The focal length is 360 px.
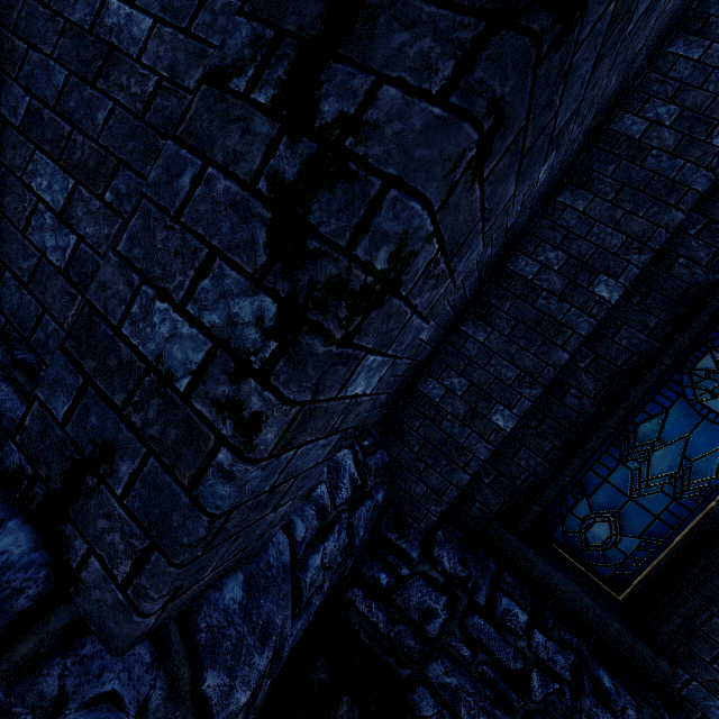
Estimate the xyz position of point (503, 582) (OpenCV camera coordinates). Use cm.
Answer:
(143, 220, 355)

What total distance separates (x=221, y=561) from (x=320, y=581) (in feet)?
4.07

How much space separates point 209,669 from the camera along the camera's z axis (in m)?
1.24

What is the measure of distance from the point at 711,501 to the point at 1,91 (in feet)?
19.7

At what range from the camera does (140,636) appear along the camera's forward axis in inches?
41.4

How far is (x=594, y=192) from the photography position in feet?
10.8

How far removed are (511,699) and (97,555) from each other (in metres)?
3.75

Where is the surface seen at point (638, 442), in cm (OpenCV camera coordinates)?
(279, 82, 359)

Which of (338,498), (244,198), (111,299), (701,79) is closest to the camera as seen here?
(244,198)

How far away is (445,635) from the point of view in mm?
3301

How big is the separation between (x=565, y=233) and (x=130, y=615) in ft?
13.0

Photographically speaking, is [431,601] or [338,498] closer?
[338,498]

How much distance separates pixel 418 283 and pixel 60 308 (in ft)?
5.23

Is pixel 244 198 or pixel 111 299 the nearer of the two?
pixel 244 198

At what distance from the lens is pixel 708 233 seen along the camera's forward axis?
3.24 metres

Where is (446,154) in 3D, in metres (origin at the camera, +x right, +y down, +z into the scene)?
(0.19, -0.44, 0.77)

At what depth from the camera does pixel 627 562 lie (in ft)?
11.7

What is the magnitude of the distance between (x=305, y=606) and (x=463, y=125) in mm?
2425

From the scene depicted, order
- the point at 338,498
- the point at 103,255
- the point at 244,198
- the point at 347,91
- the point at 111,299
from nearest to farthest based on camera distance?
1. the point at 347,91
2. the point at 244,198
3. the point at 111,299
4. the point at 103,255
5. the point at 338,498

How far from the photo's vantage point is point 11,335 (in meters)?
1.70

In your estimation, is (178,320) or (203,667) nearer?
(178,320)

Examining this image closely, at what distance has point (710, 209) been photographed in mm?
3244

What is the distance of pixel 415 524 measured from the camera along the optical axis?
3709 mm
